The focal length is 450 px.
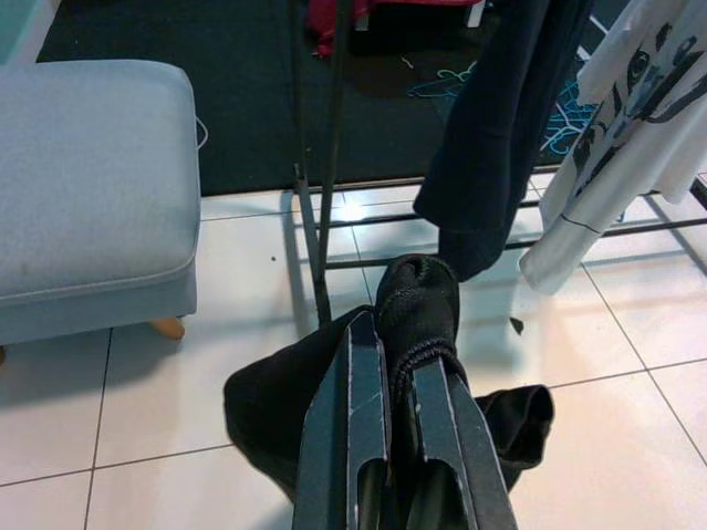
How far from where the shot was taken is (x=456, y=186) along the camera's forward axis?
603 mm

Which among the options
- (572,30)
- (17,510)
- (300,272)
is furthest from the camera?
(300,272)

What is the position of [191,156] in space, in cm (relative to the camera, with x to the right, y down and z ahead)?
(-27.8, -18.7, 77.6)

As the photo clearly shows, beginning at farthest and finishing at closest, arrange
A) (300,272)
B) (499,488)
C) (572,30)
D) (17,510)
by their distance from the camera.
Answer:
(300,272), (17,510), (572,30), (499,488)

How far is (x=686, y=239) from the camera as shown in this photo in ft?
3.98

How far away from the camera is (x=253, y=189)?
1.18m

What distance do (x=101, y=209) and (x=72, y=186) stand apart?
6.7 cm

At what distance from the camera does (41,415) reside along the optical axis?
2.633ft

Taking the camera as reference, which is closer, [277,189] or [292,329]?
[292,329]

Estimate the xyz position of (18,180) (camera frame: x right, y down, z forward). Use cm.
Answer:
(-48.3, -12.1, 64.8)

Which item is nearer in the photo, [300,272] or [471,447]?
[471,447]

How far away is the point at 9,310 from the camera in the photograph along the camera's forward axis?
600 millimetres

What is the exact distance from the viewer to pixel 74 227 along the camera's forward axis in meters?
0.61

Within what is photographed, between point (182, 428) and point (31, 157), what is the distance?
50.5cm

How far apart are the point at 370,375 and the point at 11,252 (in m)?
0.67

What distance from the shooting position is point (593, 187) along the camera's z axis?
68.8 centimetres

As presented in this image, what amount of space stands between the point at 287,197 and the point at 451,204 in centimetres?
63.5

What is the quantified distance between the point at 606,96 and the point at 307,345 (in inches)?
31.40

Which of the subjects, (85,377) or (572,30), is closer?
(572,30)

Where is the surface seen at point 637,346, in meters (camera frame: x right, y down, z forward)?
(0.643, 0.185, 1.008)

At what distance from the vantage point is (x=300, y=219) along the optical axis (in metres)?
1.13

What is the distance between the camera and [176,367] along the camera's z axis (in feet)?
2.86

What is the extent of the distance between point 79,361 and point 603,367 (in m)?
1.07
